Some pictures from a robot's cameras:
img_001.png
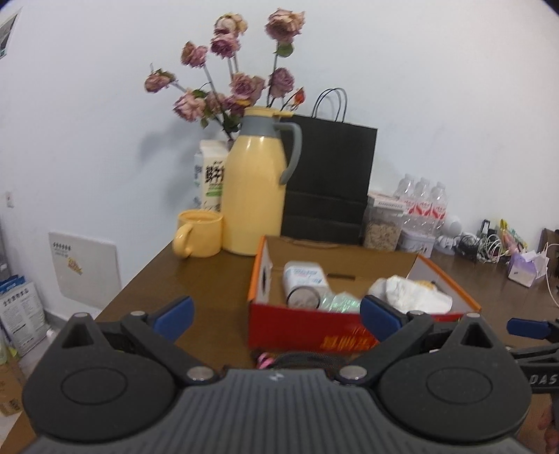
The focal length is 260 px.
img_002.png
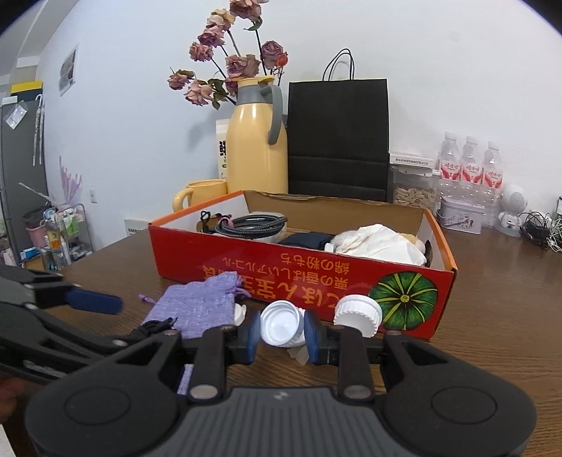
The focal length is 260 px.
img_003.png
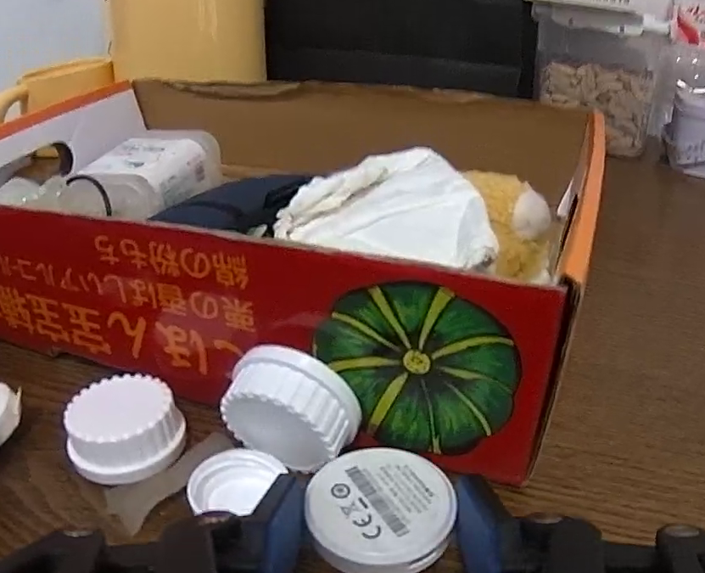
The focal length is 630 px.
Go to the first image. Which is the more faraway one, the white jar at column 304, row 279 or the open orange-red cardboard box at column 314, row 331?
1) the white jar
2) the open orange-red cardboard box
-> 1) the white jar
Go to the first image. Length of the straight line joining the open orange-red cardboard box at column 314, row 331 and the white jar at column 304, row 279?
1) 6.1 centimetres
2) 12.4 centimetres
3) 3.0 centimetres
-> 2) 12.4 centimetres
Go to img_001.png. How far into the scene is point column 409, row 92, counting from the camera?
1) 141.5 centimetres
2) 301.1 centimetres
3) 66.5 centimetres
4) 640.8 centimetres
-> 3) 66.5 centimetres
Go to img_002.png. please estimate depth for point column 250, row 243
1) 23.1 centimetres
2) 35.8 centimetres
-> 1) 23.1 centimetres
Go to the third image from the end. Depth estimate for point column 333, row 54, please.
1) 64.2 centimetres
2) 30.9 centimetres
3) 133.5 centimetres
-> 1) 64.2 centimetres
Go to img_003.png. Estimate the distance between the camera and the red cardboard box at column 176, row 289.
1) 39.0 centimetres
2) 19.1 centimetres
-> 2) 19.1 centimetres
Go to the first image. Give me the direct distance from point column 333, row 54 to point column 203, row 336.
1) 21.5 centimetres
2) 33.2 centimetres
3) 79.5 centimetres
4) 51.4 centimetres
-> 3) 79.5 centimetres
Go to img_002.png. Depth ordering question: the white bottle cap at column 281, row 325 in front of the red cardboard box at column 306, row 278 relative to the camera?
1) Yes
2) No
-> 1) Yes
